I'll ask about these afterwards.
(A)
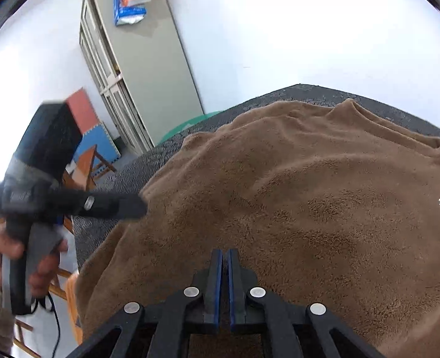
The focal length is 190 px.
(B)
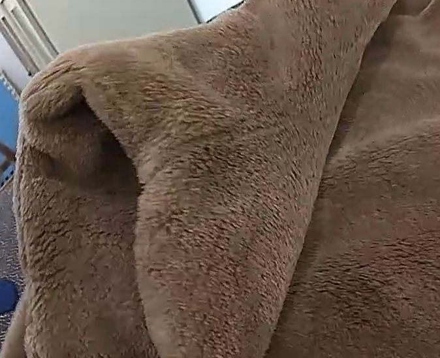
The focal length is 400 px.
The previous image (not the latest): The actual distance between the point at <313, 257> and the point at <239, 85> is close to 36.4 inches.
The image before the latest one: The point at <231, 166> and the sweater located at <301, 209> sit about 2.8 inches from each other.
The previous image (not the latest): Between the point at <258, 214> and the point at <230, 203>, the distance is 1.0 inches.
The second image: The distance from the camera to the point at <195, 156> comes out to 4.6 inches.
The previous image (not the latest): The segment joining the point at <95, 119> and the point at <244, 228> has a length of 98.1 inches.
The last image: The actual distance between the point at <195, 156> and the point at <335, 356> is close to 3.0 inches.
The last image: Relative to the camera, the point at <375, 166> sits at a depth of 6.5 inches.
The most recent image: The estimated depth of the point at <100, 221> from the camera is 4.9 inches.
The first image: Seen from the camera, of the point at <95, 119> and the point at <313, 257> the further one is the point at <95, 119>.
